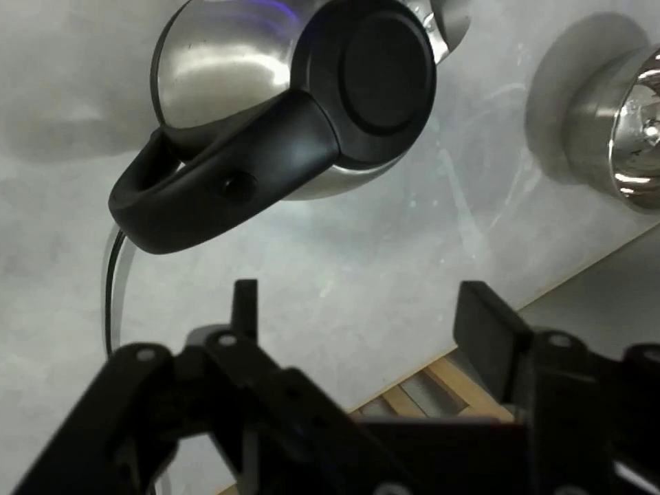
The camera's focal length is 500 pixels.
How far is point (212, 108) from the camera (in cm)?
29.1
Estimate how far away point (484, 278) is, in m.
0.616
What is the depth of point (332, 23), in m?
0.236
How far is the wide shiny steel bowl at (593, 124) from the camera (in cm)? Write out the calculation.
Actual span ≈ 16.3 cm
Opposite edges: (635, 49), (635, 210)
Span in pixels = 210 - 49 = 161 px
Distance = focal length × actual span / span in pixels = 500 × 16.3 / 161 = 50.6 cm
